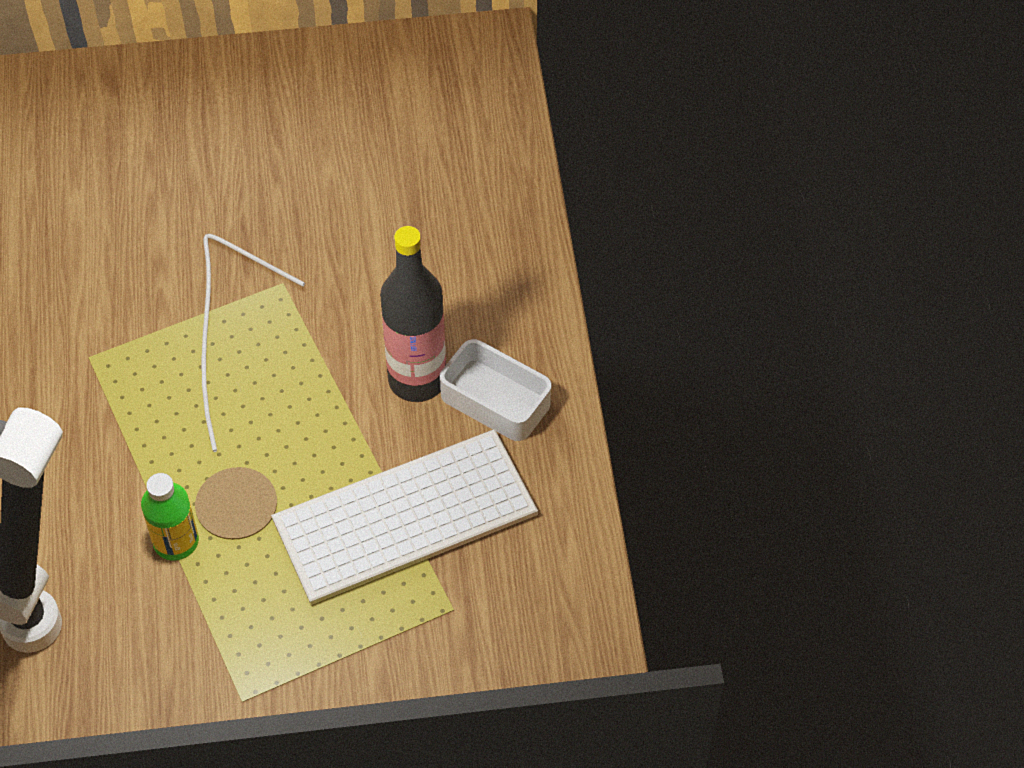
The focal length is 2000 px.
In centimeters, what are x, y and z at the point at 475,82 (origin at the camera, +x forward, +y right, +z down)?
(286.5, -5.2, -43.2)

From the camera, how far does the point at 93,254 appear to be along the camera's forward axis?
2.70 meters

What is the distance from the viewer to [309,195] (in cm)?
275.2

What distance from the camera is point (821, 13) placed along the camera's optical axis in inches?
165.04

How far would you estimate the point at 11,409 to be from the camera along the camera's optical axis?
2.56 metres

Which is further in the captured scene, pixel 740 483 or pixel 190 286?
pixel 740 483

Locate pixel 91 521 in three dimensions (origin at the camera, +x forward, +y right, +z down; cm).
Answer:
(247.3, -52.0, 17.0)

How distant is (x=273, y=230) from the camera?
271.9 centimetres

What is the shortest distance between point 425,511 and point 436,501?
19 mm

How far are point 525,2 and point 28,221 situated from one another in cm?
78.7

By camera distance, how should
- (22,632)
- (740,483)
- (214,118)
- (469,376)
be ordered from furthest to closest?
(740,483)
(214,118)
(469,376)
(22,632)

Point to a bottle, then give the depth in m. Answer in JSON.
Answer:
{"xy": [413, 322], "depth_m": 2.419}

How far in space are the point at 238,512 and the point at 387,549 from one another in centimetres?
19.6

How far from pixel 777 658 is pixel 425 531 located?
3.698 feet

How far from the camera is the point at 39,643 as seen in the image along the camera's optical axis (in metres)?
2.36

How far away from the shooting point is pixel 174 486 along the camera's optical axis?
93.07 inches

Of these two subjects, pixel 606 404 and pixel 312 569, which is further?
pixel 606 404

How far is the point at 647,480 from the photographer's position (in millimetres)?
3574

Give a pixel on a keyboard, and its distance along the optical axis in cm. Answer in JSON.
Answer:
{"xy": [403, 516], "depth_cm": 245.5}
